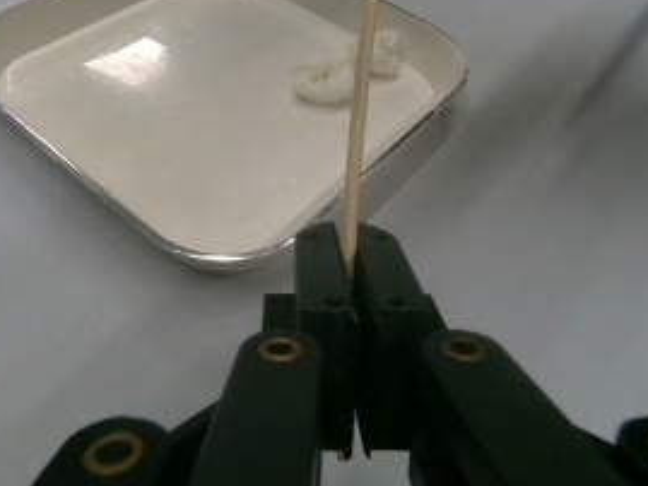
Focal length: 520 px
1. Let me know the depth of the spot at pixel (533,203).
approx. 19.5 centimetres
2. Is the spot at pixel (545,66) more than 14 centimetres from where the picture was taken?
yes
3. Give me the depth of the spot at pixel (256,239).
approx. 16.5 centimetres
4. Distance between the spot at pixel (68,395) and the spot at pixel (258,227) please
approx. 7.3 centimetres
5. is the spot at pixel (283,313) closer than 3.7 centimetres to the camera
no
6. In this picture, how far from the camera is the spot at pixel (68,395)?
approx. 13.0 centimetres
